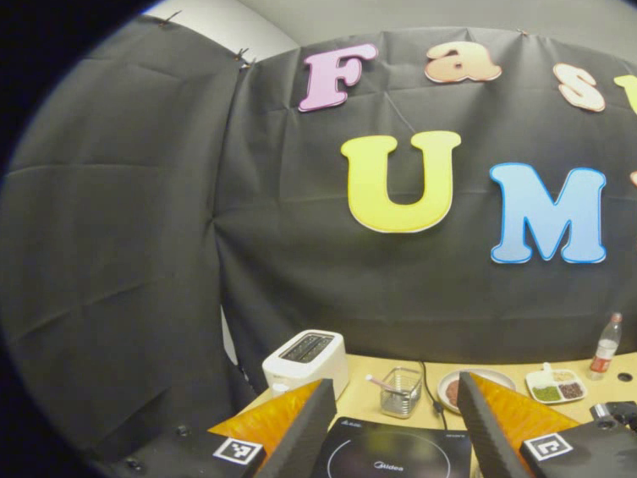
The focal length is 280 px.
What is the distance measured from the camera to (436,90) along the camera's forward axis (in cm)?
66.3

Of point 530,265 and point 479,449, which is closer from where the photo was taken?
point 479,449

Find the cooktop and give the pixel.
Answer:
(388, 474)

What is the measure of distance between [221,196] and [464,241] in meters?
0.85

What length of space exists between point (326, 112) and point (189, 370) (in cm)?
110.4

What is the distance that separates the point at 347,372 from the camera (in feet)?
2.21

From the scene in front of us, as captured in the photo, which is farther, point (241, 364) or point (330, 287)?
point (241, 364)

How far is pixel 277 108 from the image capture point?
0.90m

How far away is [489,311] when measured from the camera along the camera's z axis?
0.63 metres

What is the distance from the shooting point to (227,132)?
94.9cm

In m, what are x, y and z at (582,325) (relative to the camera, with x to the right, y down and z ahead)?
(0.748, 0.276, 0.461)

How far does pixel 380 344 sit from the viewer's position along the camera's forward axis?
0.80 m

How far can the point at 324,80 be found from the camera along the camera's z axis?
840 millimetres

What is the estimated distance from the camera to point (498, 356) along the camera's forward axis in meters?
0.61

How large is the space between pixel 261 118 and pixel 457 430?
47.62 inches

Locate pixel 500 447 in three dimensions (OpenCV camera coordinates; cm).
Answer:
(5.7, 8.3, 5.0)

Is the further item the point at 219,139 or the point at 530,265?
the point at 219,139

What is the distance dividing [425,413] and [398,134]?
0.87 meters
